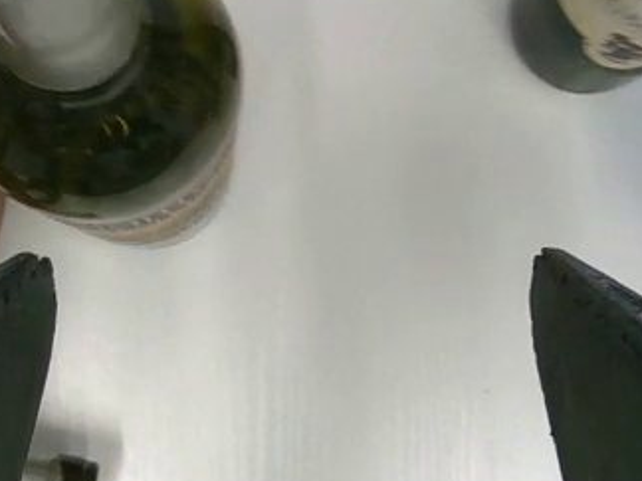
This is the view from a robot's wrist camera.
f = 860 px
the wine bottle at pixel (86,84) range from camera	17.0 centimetres
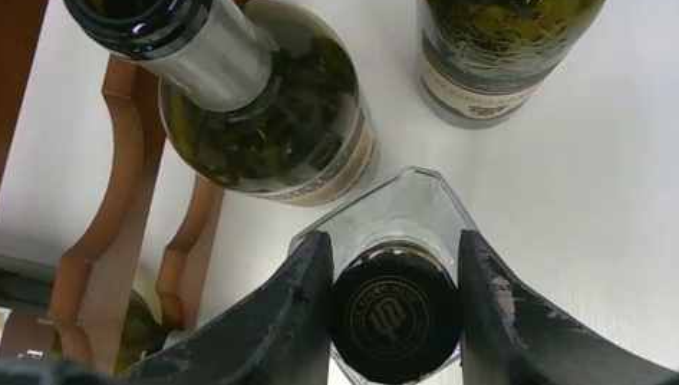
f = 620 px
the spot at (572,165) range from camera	39.4 centimetres
